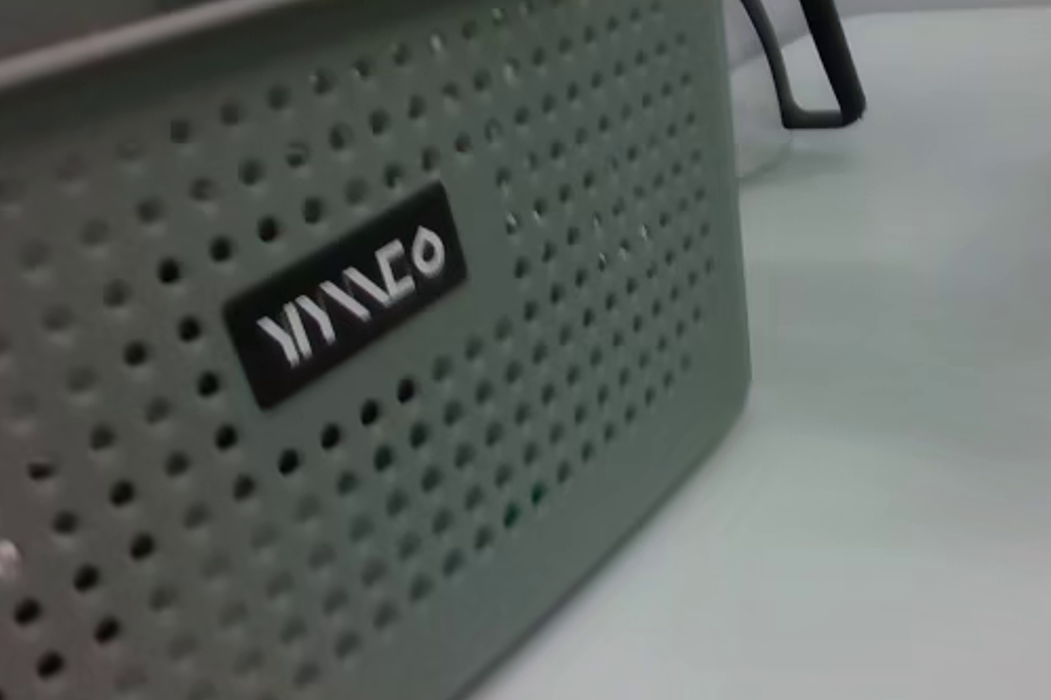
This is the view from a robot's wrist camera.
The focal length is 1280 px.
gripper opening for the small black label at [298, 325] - 2 centimeters
